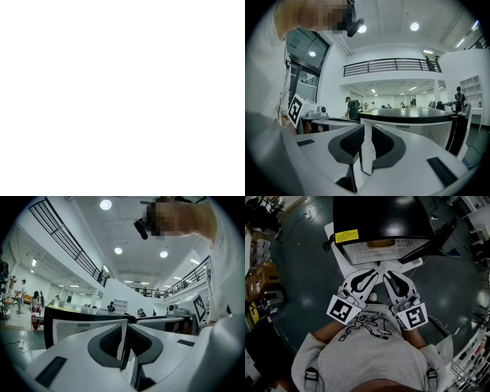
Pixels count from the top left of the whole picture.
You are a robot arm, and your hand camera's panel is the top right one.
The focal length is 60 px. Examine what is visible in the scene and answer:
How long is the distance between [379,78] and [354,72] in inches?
62.79

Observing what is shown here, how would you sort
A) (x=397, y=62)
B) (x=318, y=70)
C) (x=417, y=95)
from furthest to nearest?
(x=417, y=95) > (x=397, y=62) > (x=318, y=70)

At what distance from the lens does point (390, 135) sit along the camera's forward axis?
7.0 centimetres

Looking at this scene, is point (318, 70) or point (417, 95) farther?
point (417, 95)

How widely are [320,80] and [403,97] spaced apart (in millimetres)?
5884

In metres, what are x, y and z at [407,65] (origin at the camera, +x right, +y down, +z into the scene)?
(2.082, -1.650, 2.526)

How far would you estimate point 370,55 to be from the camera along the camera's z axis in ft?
10.212

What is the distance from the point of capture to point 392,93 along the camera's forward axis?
190.68 inches

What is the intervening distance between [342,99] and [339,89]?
0.660m

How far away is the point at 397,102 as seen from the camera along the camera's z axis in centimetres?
477.7

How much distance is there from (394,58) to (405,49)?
1.260m

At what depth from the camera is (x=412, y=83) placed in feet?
9.897

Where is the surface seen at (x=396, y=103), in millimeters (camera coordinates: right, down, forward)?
(2466, 582, 4798)

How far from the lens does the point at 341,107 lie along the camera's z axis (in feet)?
10.581

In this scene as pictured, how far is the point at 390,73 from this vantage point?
258.7 cm

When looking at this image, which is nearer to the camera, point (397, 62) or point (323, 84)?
point (323, 84)

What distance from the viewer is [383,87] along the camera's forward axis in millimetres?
3915

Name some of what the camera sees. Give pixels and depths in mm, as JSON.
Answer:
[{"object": "fridge", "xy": [413, 122], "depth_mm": 155}]
